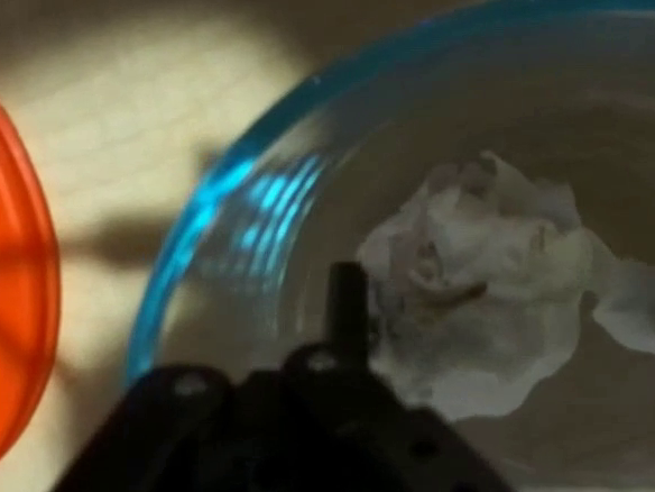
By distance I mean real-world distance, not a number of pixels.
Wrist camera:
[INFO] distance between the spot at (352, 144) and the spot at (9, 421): 0.120 m
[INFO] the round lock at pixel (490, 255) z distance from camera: No round lock in this image
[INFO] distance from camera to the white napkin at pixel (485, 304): 0.163 m
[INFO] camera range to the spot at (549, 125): 0.181 m
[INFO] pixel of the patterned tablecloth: Not in frame
